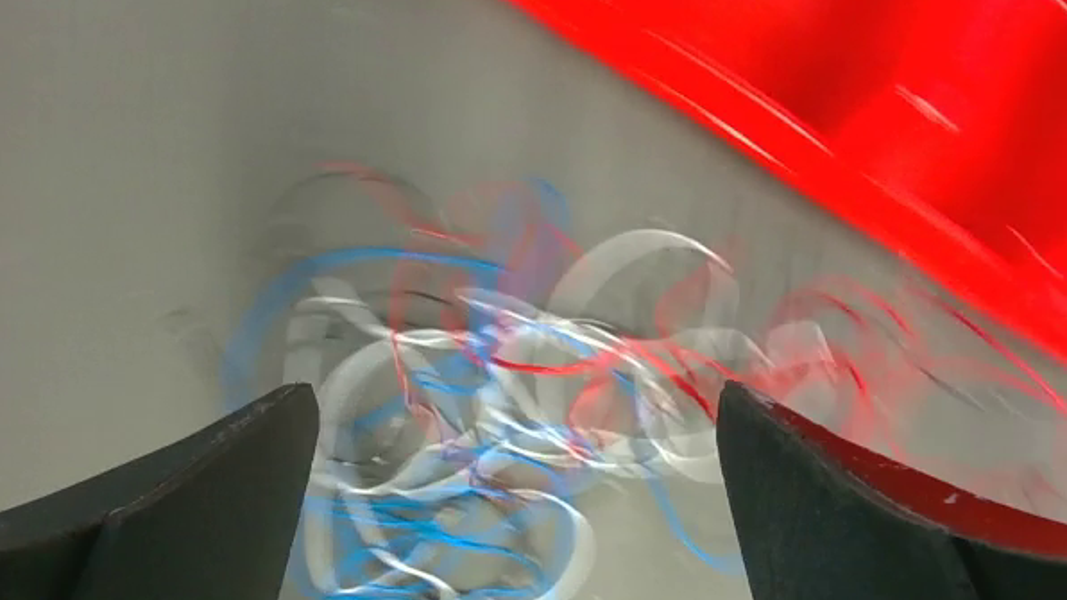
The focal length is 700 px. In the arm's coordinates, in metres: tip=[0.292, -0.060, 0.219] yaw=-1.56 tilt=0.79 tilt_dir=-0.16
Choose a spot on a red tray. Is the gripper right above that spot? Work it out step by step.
Red tray: pixel (865, 33)
Going straight down, the gripper lands at: (449, 313)
Offset right in the image ≈ 0.206 m
Offset up in the image ≈ 0.137 m
Image right, in the arm's axes = (cos(yaw), sin(yaw)) = (cos(-1.56), sin(-1.56)) = (0.011, -1.000)
Image up, in the arm's axes = (-sin(yaw), cos(yaw)) = (1.000, 0.011)
Move = offset right × image right + offset up × image up = 0.206 × (0.011, -1.000) + 0.137 × (1.000, 0.011) = (0.139, -0.204) m
New position = tip + move = (0.292, -0.060) + (0.139, -0.204) = (0.431, -0.264) m
Length of the move = √(0.139² + (-0.204)²) = 0.247 m
Lined up (within 0.02 m)? 0.247 ≥ 0.02, so no
